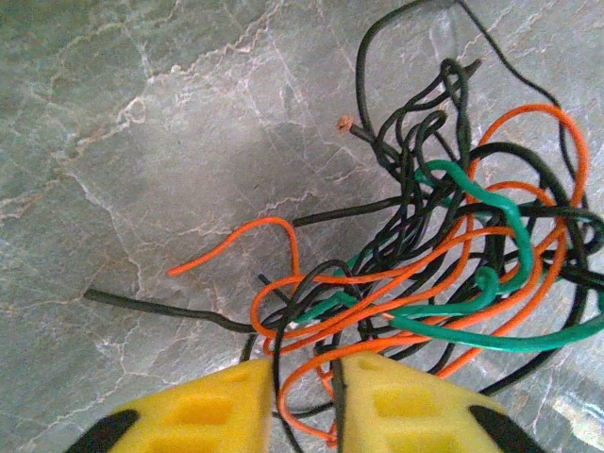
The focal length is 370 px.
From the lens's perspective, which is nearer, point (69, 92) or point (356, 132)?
point (69, 92)

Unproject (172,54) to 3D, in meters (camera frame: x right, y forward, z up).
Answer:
(-0.035, 0.102, 0.048)

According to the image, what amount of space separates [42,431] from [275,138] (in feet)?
0.35

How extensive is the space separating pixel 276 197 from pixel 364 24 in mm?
70

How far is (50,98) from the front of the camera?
91 millimetres

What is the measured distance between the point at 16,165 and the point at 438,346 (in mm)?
177

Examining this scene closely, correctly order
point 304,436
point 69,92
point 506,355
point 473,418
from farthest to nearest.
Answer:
point 506,355
point 304,436
point 69,92
point 473,418

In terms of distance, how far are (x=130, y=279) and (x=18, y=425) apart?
1.82 inches

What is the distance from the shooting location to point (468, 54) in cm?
15.9

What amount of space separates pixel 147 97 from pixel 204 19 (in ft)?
0.09

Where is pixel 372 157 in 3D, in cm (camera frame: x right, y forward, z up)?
(2.8, 14.1, 2.7)

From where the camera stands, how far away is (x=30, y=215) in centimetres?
9.2

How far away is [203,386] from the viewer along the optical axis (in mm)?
69

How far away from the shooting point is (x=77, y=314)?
10.1cm

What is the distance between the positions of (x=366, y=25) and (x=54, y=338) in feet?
0.46

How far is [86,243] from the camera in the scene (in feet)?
0.33

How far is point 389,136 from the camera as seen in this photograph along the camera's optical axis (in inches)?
5.60

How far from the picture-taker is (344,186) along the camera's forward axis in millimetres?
137

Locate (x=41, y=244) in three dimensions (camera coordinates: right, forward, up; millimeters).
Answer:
(-66, 94, -4)

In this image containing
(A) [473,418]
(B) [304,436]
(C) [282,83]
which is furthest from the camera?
(B) [304,436]

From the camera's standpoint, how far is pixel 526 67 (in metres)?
0.18

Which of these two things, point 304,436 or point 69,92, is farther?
point 304,436

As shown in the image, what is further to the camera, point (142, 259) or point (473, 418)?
point (142, 259)
